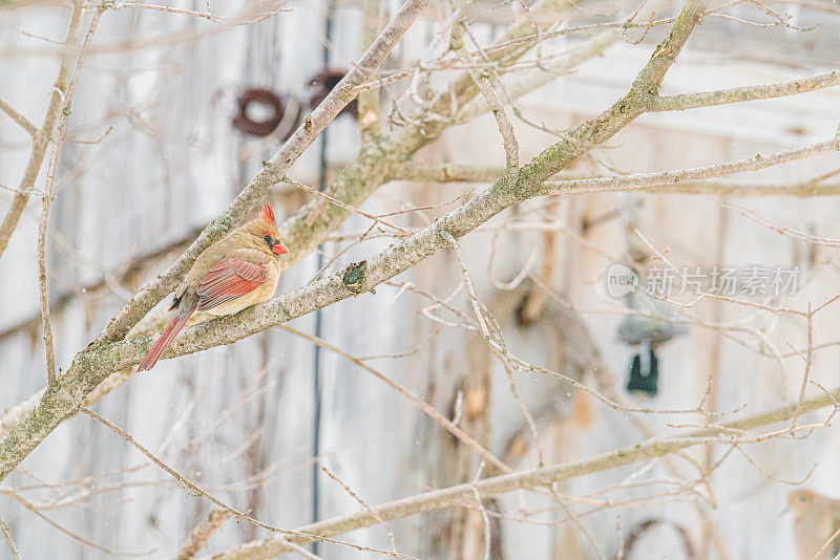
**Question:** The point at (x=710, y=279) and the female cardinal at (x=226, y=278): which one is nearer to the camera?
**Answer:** I'd say the female cardinal at (x=226, y=278).

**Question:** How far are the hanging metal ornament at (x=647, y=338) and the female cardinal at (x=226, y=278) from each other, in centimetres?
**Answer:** About 67.6 cm, straight-line.

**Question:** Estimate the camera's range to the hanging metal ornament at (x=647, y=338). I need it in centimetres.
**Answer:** Looks like 160.8 cm.

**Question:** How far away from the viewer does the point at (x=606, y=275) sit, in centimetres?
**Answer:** It's 159.3 cm away.

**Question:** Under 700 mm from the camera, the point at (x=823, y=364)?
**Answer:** no

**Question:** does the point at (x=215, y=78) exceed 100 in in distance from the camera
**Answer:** no

